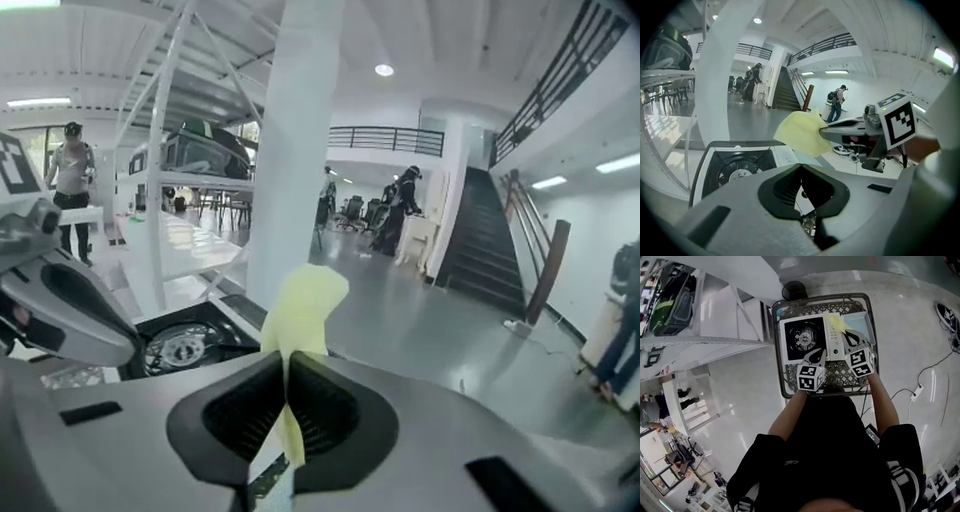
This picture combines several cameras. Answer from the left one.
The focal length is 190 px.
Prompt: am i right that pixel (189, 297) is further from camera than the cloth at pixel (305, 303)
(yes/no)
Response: yes

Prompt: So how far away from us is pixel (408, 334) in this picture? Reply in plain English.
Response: That's 142.1 cm.

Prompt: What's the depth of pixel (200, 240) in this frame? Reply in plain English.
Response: Close to 111.7 cm.

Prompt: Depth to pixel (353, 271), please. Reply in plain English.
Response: About 242.4 cm.

